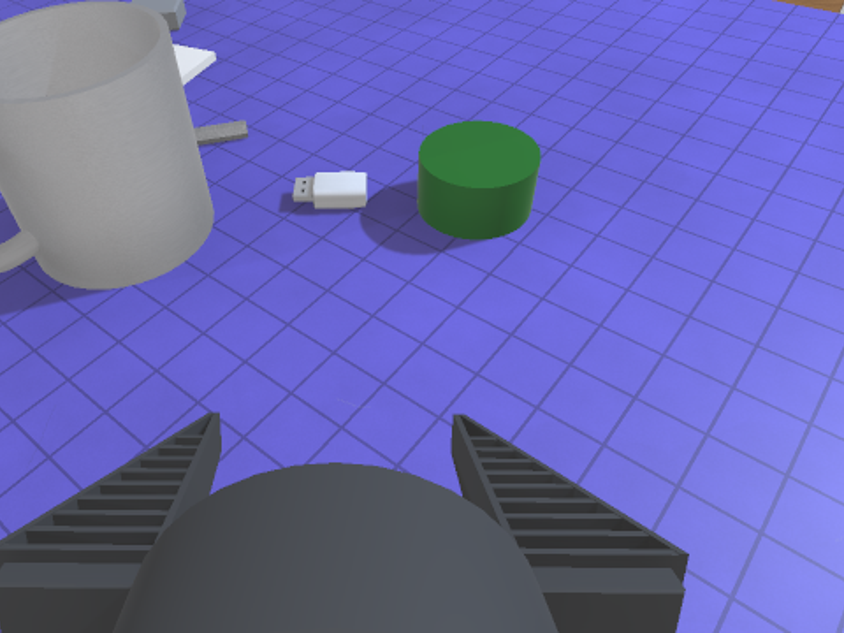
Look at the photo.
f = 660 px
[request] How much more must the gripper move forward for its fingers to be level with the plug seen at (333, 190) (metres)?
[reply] Roughly 0.13 m.
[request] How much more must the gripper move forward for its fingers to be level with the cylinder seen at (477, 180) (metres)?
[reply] Roughly 0.10 m.
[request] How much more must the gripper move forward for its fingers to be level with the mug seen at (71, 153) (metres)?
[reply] Roughly 0.07 m.
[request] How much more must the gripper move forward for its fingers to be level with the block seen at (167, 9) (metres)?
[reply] Roughly 0.31 m.
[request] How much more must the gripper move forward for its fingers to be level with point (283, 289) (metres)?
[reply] Roughly 0.09 m.
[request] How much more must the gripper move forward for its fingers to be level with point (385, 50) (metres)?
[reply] Roughly 0.27 m.
